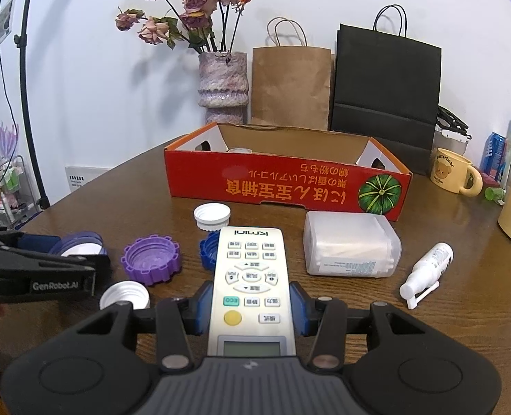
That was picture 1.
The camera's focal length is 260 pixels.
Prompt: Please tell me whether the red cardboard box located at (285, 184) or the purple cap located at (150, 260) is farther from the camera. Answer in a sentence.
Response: Of the red cardboard box located at (285, 184) and the purple cap located at (150, 260), the more distant from the viewpoint is the red cardboard box.

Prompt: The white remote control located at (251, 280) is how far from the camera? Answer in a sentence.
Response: In this image, the depth of the white remote control located at (251, 280) is roughly 0.137 meters.

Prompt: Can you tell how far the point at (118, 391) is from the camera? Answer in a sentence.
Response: The distance from the camera to the point at (118, 391) comes out to 0.038 meters.

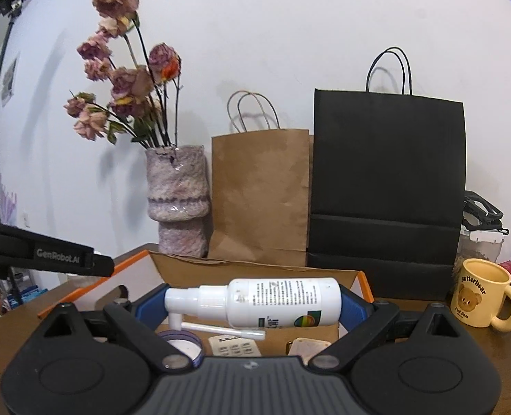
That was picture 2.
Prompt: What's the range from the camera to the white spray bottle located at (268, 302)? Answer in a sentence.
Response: Looking through the camera, the white spray bottle located at (268, 302) is about 0.111 meters away.

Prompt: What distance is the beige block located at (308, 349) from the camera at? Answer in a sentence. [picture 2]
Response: The beige block located at (308, 349) has a depth from the camera of 0.214 meters.

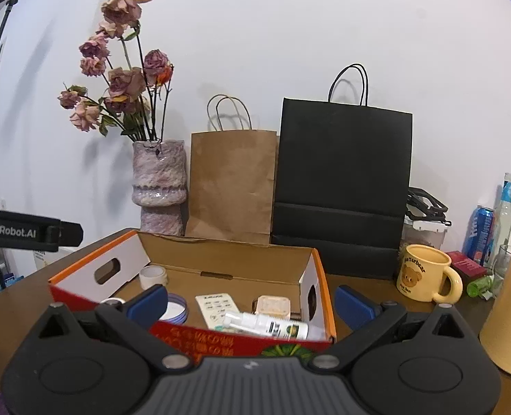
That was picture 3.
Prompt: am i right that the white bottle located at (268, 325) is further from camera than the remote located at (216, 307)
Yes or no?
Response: no

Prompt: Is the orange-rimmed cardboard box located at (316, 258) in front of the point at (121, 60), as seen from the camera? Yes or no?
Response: yes

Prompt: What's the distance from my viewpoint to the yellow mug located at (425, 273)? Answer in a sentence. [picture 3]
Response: The camera depth at the yellow mug located at (425, 273) is 0.346 meters.

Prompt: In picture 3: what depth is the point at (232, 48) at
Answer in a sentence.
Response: The point at (232, 48) appears at a camera distance of 0.533 meters.

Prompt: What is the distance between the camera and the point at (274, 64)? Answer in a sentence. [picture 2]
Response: The estimated depth of the point at (274, 64) from the camera is 0.465 meters.

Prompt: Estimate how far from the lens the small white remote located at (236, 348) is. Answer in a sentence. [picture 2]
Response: The small white remote located at (236, 348) sits 0.229 meters from the camera.

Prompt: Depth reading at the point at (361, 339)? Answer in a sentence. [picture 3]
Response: The camera is separated from the point at (361, 339) by 0.062 meters.

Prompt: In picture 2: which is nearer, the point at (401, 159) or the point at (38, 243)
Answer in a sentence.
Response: Between the point at (401, 159) and the point at (38, 243), the one closer to the camera is the point at (38, 243).

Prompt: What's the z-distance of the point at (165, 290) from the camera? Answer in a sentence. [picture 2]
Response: The z-distance from the camera to the point at (165, 290) is 0.119 meters.

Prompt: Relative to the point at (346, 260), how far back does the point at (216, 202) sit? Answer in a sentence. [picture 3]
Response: Relative to the point at (346, 260), the point at (216, 202) is further back by 0.093 meters.

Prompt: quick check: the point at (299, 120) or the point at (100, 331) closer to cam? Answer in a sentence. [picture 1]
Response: For the point at (299, 120) versus the point at (100, 331), closer to the camera is the point at (100, 331).

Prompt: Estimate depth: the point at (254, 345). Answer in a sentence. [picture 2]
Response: The range from the camera to the point at (254, 345) is 0.234 meters.

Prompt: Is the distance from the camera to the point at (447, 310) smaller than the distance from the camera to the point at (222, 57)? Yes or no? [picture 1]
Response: yes

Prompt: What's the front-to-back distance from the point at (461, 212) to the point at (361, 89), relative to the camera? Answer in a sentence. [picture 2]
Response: Behind the point at (461, 212), at a greater camera distance, sits the point at (361, 89), by 0.123 meters.

